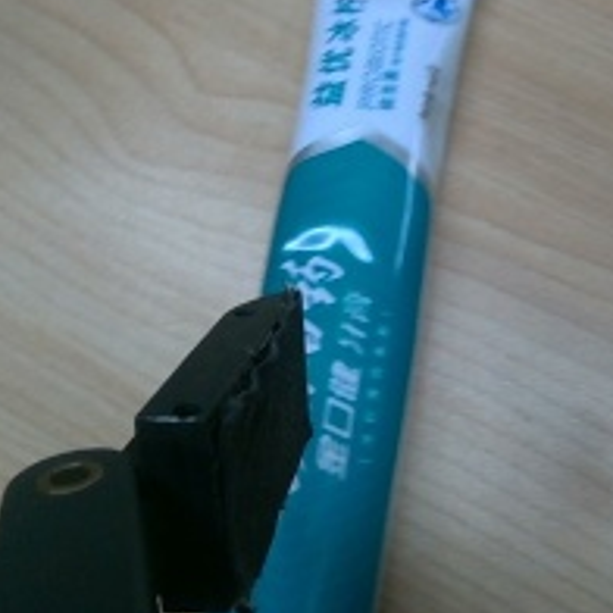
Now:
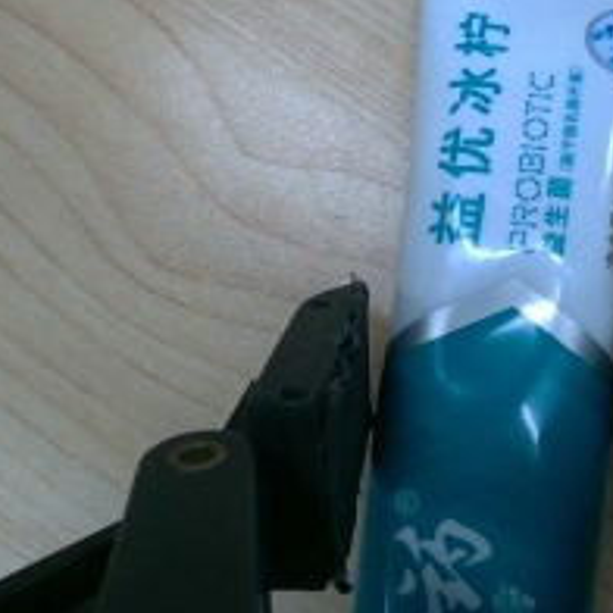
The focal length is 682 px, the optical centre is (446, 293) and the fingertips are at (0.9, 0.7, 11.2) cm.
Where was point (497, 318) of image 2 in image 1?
[351, 145]
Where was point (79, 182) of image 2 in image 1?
[86, 110]
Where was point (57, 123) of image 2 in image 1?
[75, 76]
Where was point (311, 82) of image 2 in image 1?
[246, 49]
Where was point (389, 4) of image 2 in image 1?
[299, 8]
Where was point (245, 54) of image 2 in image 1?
[204, 34]
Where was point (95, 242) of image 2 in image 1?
[95, 145]
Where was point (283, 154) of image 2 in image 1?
[226, 89]
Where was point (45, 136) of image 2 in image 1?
[65, 84]
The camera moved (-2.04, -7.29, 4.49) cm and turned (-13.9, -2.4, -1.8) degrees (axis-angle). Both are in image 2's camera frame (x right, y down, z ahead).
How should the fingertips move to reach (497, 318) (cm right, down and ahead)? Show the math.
Same point in image 1: (351, 145)
Lens distortion: small
With the camera's turn undone = (351, 145) rotated by (13.9, 2.4, 1.8) degrees = (381, -43)
Shift in y = -43 - 318 = -361 px
Pixels from centre = -43 - 293 = -336 px
Depth = (focal length * move down - pixels from centre * move ahead) / shift = (682 * (-7.29) - (-336) * 4.49) / (-361) = (-4971.78 - (-1508.64)) / (-361) = -3463.14 / (-361) = 9.6 cm
Right of the camera = (x - centre x) * depth / focal length = (497 - 446) * 9.6 / 682 = 0.7 cm
Down from the camera = (y - centre y) * depth / focal length = (318 - 293) * 9.6 / 682 = 0.4 cm
Offset = (right, down, depth) - fingertips = (0.7, 0.4, 9.6) - (0.9, 0.7, 11.2) = (-0.2, -0.3, -1.6) cm
Would the fingertips close on that exact spot? yes
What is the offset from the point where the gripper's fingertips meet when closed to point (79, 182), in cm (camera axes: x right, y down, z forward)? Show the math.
Same point in image 1: (86, 110)
Lens distortion: small
With the camera's turn undone = (86, 110) rotated by (13.9, 2.4, 1.8) degrees = (96, -90)
Shift in y = -90 - 182 = -272 px
Pixels from centre = -90 - 293 = -383 px
Depth = (focal length * move down - pixels from centre * move ahead) / shift = (682 * (-7.29) - (-383) * 4.49) / (-272) = (-4971.78 - (-1719.67)) / (-272) = -3252.11 / (-272) = 12.0 cm
Right of the camera = (x - centre x) * depth / focal length = (79 - 446) * 12.0 / 682 = -6.5 cm
Down from the camera = (y - centre y) * depth / focal length = (182 - 293) * 12.0 / 682 = -2.0 cm
Offset = (right, down, depth) - fingertips = (-6.5, -2.0, 12.0) - (0.9, 0.7, 11.2) = (-7.4, -2.7, 0.8) cm
Would the fingertips close on that exact spot? no
